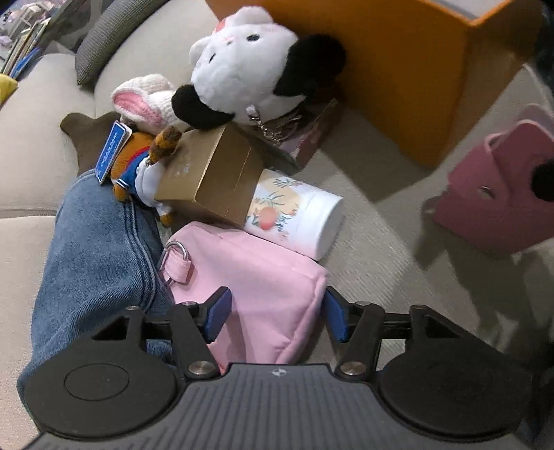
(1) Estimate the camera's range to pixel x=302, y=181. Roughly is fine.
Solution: 6 inches.
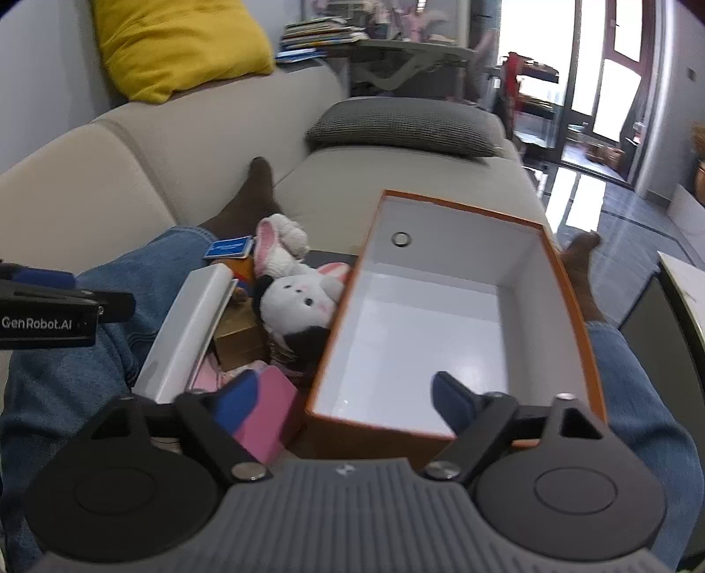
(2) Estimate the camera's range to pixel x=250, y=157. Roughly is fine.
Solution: 24 inches.
